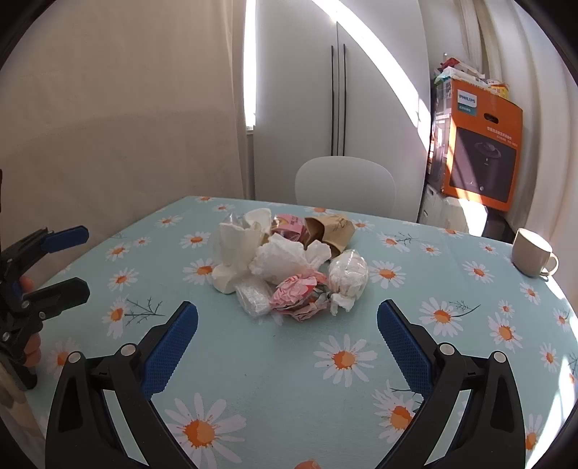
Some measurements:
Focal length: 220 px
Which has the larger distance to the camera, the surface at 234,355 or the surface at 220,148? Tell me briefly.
The more distant is the surface at 220,148.
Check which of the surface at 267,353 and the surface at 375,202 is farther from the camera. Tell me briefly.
It would be the surface at 375,202.
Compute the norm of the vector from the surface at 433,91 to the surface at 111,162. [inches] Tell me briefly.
Best guess: 53.1 inches.
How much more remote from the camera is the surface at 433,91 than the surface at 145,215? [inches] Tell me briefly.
10.7 inches.
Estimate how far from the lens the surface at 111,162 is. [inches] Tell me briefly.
Close to 13.6 inches.
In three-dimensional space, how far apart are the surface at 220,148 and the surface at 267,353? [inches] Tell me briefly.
approx 28.4 inches
